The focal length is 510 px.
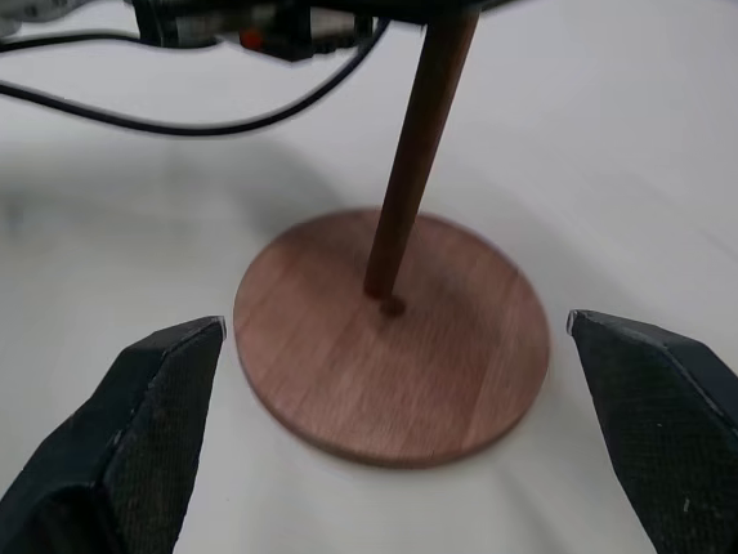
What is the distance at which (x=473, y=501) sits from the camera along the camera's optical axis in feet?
0.606

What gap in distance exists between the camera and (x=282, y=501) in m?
0.178

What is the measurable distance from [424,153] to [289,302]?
97 millimetres

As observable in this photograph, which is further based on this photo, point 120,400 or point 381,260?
point 381,260

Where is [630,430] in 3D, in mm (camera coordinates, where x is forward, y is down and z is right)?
(82, 25, 42)

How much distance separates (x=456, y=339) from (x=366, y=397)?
49 millimetres

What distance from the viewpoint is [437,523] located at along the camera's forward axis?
0.584ft

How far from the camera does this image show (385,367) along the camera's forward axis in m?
0.208

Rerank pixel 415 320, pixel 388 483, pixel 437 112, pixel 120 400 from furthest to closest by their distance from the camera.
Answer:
pixel 415 320, pixel 388 483, pixel 437 112, pixel 120 400

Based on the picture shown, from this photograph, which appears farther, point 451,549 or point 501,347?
point 501,347

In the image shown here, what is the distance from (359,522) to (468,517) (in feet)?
0.127

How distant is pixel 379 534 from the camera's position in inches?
6.83

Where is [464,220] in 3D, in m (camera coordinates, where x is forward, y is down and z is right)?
(0.300, -0.033, 0.055)

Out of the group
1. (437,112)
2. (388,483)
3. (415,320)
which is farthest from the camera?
(415,320)

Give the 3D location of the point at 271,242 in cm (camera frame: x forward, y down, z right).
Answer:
(25.0, -1.7, -4.9)

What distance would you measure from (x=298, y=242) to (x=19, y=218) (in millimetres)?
156

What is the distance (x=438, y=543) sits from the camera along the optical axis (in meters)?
0.173

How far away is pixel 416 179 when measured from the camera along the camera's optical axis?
170 mm

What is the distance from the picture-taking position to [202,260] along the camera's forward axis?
0.256 m

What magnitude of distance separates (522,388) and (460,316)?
4.1cm

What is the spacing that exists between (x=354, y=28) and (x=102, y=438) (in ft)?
0.505

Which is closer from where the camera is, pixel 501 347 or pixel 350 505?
pixel 350 505

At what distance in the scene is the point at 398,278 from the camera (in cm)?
24.2
